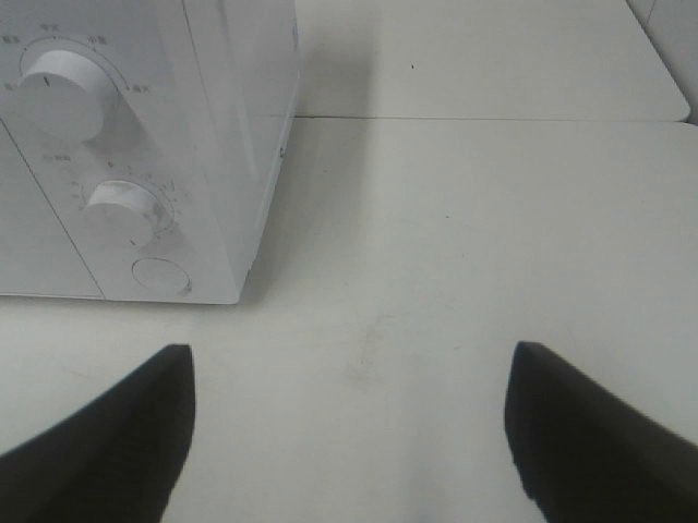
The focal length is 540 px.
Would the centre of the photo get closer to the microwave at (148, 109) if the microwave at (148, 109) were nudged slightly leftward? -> no
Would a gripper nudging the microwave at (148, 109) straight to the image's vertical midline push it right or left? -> right
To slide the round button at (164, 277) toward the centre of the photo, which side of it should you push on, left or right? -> left
